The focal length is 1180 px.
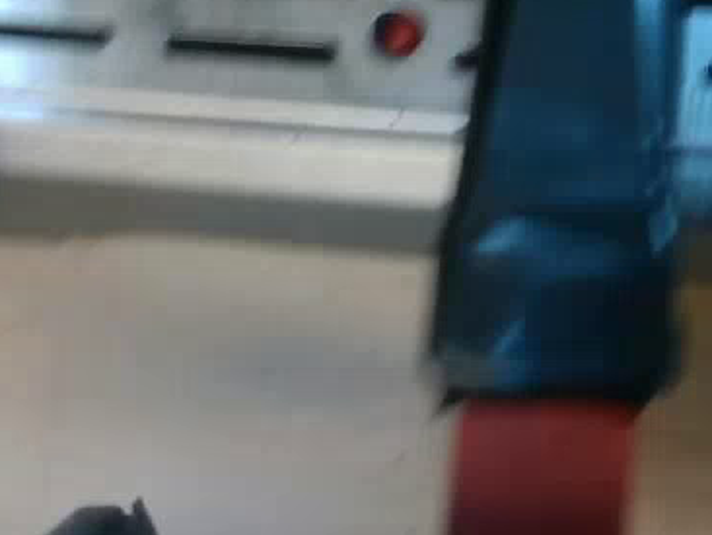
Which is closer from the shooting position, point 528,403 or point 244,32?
point 528,403

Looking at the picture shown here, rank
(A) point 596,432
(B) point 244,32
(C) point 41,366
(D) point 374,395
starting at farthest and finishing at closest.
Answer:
(C) point 41,366 → (D) point 374,395 → (B) point 244,32 → (A) point 596,432

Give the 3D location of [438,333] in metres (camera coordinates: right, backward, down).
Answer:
(0.008, -0.120, 0.007)

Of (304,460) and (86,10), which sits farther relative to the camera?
(304,460)

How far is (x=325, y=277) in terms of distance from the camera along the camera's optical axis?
11.43 inches

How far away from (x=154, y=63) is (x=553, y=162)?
0.145 metres

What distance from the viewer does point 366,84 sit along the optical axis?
0.778 ft

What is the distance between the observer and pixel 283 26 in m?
0.243

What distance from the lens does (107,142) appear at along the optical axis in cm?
24.7

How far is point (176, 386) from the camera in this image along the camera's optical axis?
0.294 m

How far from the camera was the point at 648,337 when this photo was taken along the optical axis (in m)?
0.116

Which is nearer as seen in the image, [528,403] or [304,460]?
[528,403]

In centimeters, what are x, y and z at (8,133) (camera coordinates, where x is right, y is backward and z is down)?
(-7.1, -25.2, -2.8)

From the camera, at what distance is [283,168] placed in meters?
0.239

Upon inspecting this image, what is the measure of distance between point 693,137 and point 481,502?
12.3cm

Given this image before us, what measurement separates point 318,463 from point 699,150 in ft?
0.388

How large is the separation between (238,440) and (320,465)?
21 millimetres

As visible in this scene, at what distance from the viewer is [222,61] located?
0.803 ft

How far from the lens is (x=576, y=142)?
0.393 feet

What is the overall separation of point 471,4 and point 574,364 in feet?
0.443

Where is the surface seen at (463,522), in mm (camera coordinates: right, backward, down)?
(11, -119, 26)

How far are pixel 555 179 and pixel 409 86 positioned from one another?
0.391 feet

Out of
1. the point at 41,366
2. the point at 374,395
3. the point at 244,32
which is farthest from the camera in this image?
the point at 41,366
